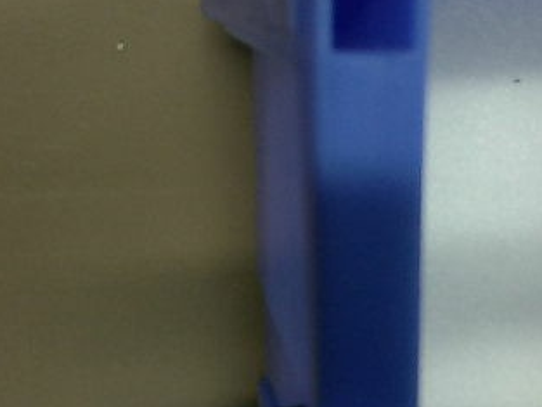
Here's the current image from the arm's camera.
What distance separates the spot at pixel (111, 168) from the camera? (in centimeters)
Approx. 23.3 cm
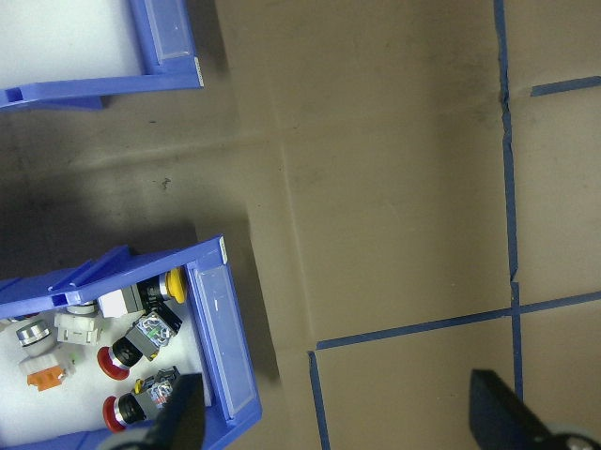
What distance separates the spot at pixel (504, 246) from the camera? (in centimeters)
Approx. 47.1 cm
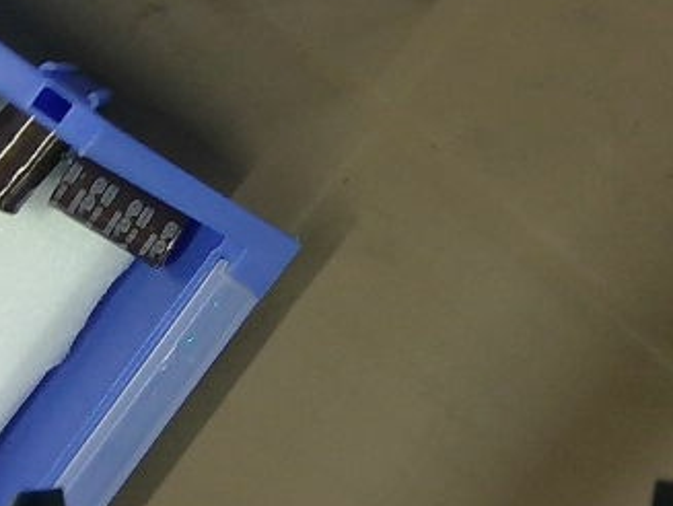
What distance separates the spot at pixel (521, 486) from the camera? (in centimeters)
Approx. 48.0 cm
